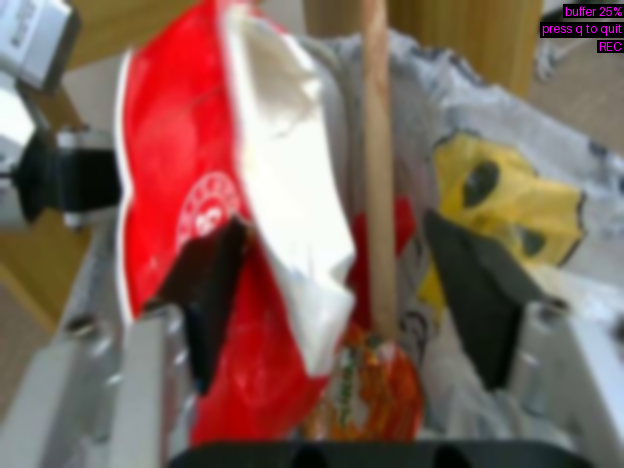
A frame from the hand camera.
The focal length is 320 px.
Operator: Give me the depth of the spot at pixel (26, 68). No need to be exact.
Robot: about 16 cm
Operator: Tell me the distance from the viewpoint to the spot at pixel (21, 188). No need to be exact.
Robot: about 16 cm
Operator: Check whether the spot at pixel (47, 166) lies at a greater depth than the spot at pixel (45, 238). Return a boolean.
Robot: false
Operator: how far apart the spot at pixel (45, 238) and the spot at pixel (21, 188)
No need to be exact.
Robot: about 43 cm
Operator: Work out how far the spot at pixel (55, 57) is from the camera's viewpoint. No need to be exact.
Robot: about 17 cm
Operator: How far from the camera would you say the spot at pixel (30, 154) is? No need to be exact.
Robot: about 16 cm
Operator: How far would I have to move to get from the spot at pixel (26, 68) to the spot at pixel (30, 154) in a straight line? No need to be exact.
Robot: about 3 cm
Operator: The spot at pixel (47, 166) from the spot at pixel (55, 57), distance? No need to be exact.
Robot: about 4 cm
